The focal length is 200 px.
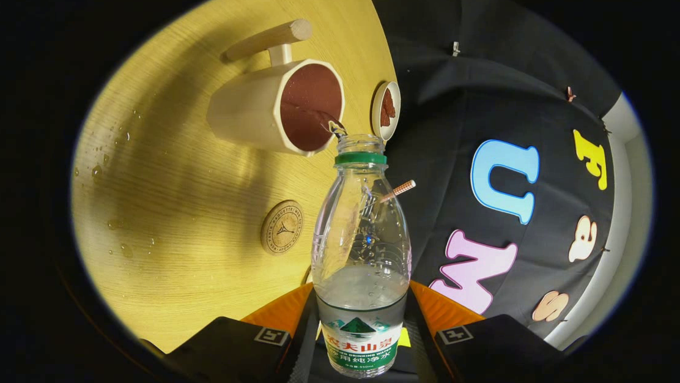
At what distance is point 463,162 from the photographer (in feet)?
1.903

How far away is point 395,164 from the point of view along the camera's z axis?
0.676 m

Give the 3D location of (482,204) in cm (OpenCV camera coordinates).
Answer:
(46.1, 4.4, 53.5)

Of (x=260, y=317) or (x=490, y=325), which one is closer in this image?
(x=490, y=325)

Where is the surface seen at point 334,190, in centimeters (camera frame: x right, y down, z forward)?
(-0.3, -0.1, 11.2)

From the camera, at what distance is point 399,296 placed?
96mm

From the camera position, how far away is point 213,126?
158 mm

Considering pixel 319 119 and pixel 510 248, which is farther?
pixel 510 248

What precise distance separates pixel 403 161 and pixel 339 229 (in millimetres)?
621

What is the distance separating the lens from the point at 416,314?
0.085 meters

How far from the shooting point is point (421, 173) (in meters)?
0.635

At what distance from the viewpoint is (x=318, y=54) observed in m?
0.248

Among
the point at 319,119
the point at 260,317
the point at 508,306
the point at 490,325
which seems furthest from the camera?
the point at 508,306

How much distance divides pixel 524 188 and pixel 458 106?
17.09 inches

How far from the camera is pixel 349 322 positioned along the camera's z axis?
0.298 ft

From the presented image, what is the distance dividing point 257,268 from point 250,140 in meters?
0.217

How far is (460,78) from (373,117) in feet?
1.848

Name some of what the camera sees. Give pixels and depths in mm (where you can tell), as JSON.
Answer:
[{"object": "clear plastic bottle", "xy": [361, 248]}, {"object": "cream cup", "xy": [276, 106], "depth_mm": 117}, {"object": "round wooden coaster", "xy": [282, 227], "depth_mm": 298}, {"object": "wooden table", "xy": [169, 174]}, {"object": "small round dish", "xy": [385, 109]}, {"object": "striped straw-like stick", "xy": [400, 188]}]
